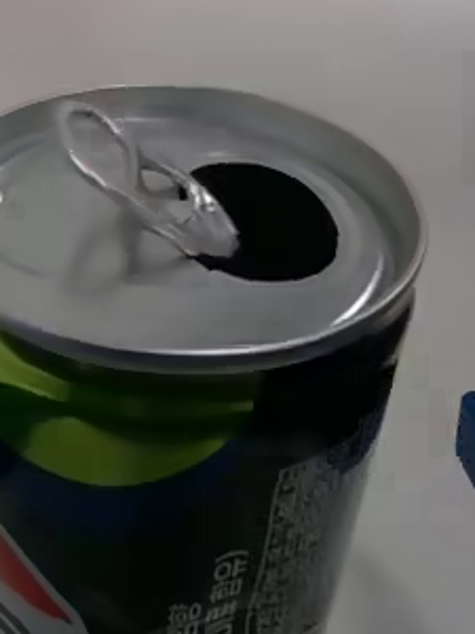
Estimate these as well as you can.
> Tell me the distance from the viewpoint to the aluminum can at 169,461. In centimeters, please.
Approximately 7.6 centimeters.
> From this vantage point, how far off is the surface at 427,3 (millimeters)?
472 millimeters.
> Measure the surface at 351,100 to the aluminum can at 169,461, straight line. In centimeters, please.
30.6 centimeters or so.
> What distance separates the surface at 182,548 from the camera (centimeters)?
8.4 centimeters or so.
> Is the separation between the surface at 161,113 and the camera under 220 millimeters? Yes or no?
Yes.
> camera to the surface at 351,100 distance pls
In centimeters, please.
It's 35.7 centimeters away.
